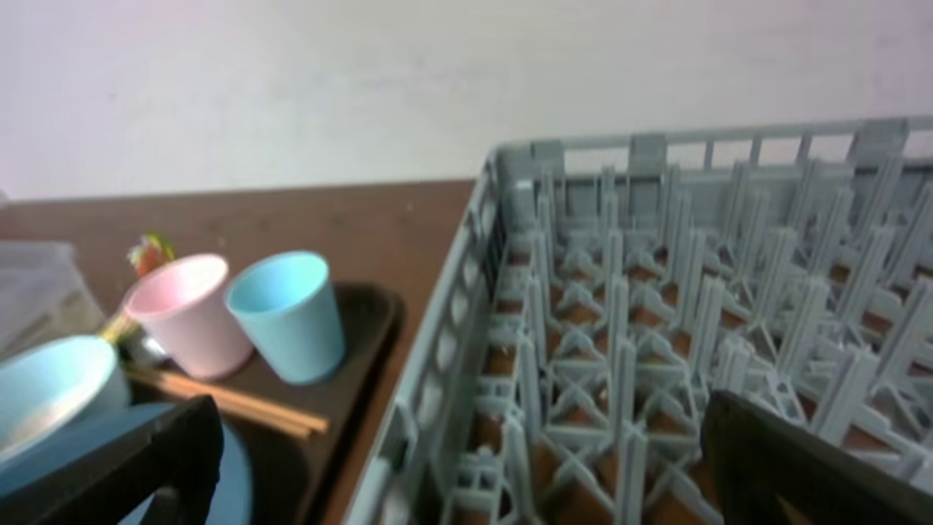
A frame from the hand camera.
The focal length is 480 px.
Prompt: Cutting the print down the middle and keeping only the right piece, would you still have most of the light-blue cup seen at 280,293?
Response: No.

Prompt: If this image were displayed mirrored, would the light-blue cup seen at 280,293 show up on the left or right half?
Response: Right.

